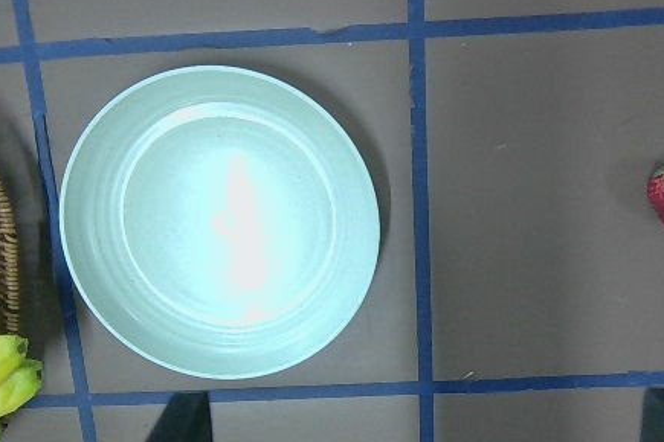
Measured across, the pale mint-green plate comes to 0.20 m.
